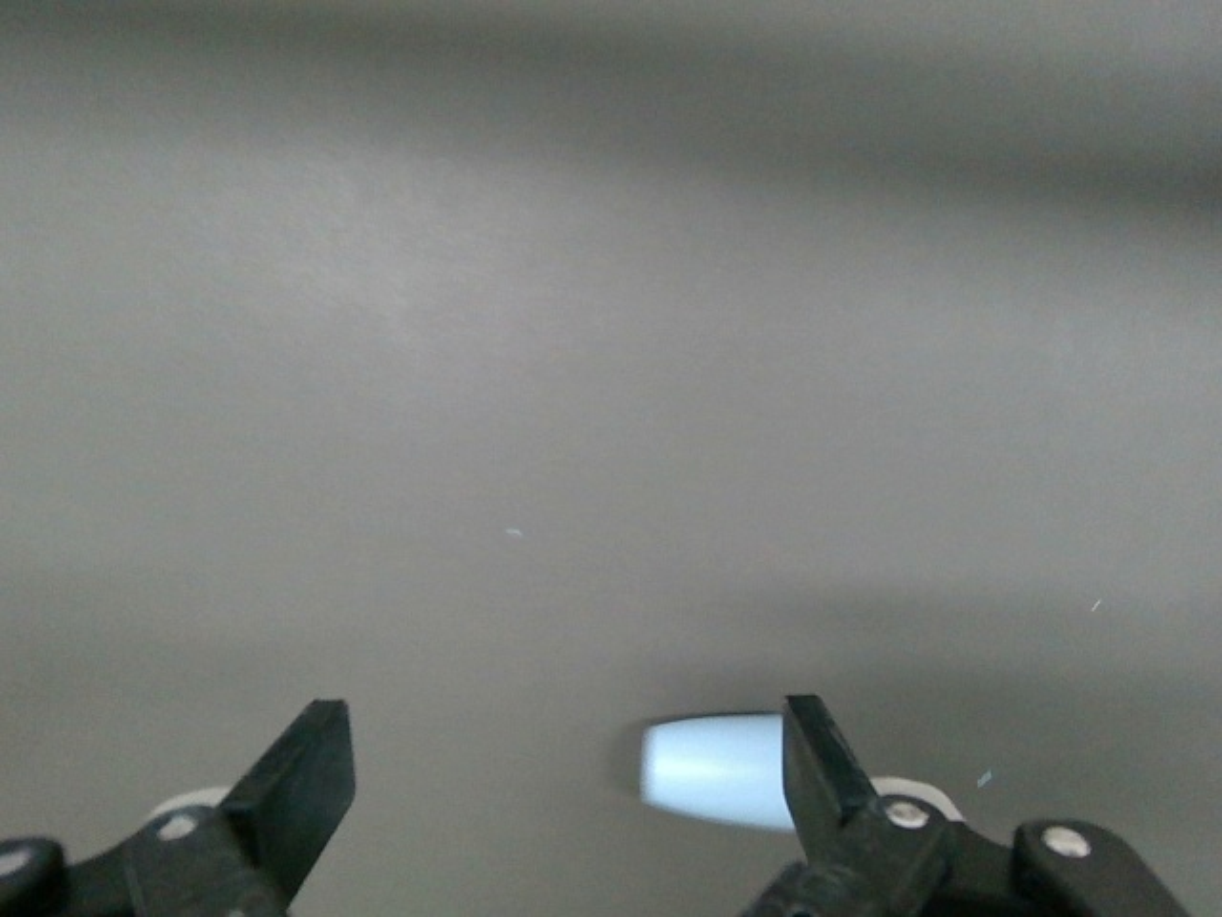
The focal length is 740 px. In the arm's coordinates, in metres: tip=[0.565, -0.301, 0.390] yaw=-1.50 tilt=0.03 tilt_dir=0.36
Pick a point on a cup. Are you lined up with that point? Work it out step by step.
Cup: at (716, 770)
Where the gripper would land: (608, 516)
Gap right in the image ≈ 0.075 m
Gap up in the image ≈ -0.177 m
Image right, in the arm's axes = (cos(yaw), sin(yaw)) = (cos(-1.50), sin(-1.50)) = (0.071, -0.997)
Image up, in the arm's axes = (-sin(yaw), cos(yaw)) = (0.997, 0.071)
Move = gap right × image right + gap up × image up = 0.075 × (0.071, -0.997) + (-0.177) × (0.997, 0.071) = (-0.171, -0.087) m
New position = tip + move = (0.565, -0.301) + (-0.171, -0.087) = (0.394, -0.388) m
Distance to move = √((-0.171)² + (-0.087)²) = 0.192 m
Lined up (within 0.02 m)? 0.192 ≥ 0.02, so no
